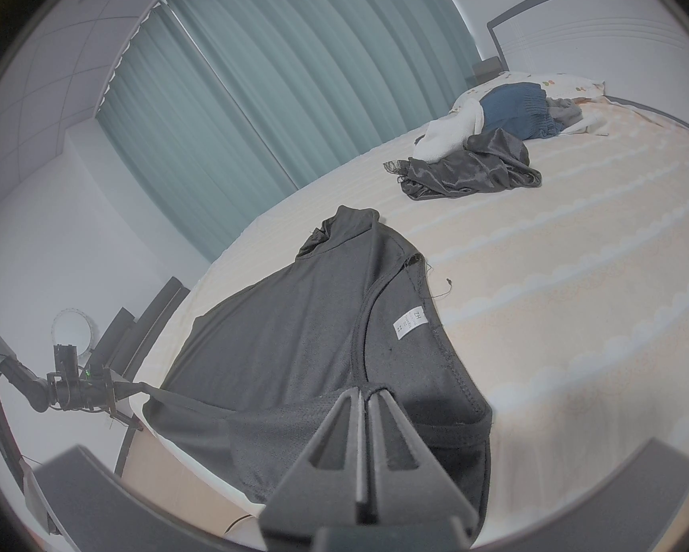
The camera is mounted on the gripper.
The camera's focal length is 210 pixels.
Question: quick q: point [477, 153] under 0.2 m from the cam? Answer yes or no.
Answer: No

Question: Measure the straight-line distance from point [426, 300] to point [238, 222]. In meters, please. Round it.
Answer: 2.26

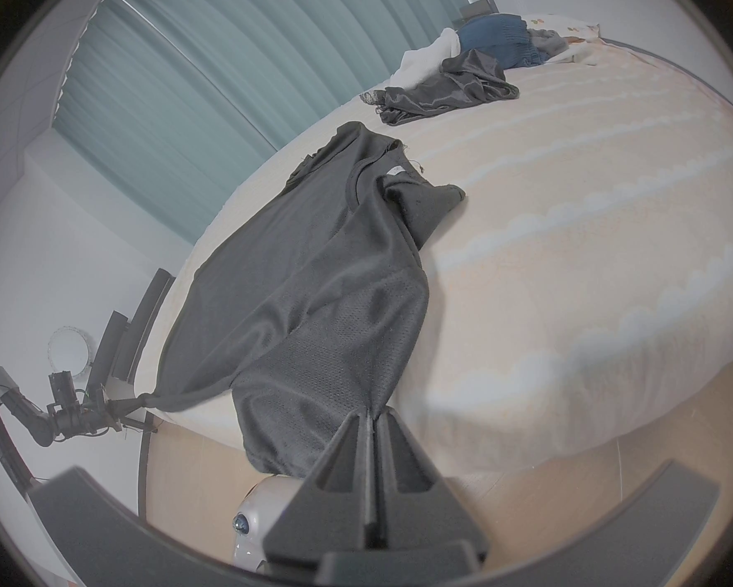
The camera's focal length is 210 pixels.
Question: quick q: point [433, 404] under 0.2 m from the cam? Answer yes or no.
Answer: Yes

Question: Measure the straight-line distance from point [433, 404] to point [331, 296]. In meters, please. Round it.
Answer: 0.10

